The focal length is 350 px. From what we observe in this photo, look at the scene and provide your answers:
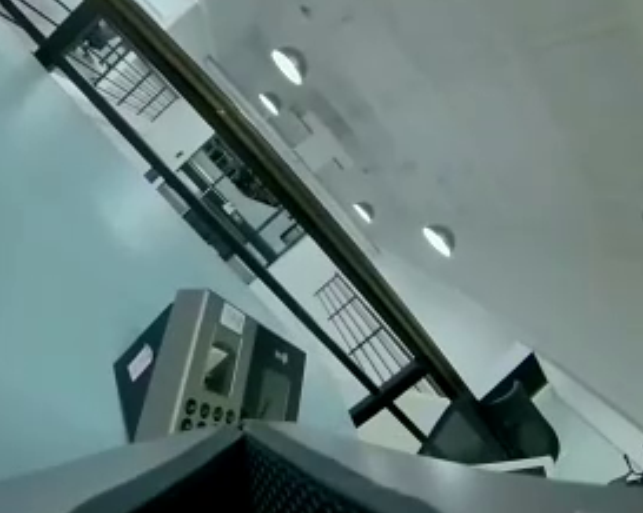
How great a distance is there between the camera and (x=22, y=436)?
0.452ft

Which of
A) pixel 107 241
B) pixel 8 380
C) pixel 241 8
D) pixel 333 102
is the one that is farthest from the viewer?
pixel 333 102

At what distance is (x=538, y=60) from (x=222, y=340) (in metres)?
3.748

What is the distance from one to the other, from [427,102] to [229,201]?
189.16 inches

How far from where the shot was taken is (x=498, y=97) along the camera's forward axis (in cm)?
346.3

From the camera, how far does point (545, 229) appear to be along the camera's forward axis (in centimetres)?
422.8

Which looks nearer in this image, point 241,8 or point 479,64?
point 479,64

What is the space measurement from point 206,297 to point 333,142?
263.78 inches

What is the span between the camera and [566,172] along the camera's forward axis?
11.328 feet

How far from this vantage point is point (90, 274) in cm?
30.0

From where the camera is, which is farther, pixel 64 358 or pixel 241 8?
pixel 241 8

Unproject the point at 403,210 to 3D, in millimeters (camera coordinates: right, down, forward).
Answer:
(1523, -833, 6578)

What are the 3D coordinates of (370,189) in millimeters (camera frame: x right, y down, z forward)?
(965, -1280, 6846)

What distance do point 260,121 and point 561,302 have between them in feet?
19.007

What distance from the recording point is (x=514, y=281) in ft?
17.047

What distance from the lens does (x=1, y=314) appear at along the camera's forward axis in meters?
0.173

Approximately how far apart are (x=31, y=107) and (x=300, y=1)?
495.0 cm

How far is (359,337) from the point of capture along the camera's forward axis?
6302mm

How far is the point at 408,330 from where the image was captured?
1103 millimetres

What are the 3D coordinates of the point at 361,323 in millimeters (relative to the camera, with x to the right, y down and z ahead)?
(726, 1195, 6389)

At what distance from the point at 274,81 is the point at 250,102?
0.730 metres

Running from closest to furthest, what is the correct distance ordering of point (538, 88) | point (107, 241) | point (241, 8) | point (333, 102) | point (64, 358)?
point (64, 358) < point (107, 241) < point (538, 88) < point (241, 8) < point (333, 102)

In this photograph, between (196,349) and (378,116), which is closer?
(196,349)
